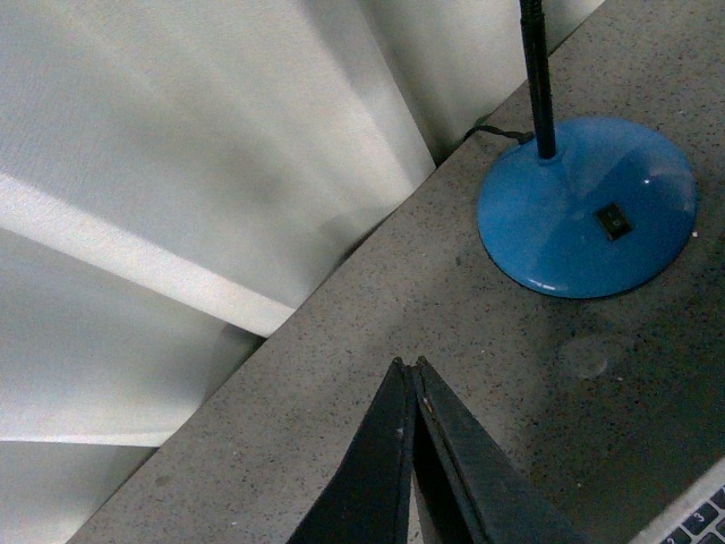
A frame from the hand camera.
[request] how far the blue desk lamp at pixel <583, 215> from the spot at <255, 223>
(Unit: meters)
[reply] Close to 0.222 m.
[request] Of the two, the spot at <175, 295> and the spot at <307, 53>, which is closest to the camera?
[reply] The spot at <307, 53>, it seems.
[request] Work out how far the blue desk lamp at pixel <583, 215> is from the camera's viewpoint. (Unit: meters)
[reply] About 0.296 m.
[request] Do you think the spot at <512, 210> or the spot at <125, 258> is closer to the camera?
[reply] The spot at <125, 258> is closer.
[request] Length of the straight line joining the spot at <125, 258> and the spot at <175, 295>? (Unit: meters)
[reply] I'd say 0.055 m.
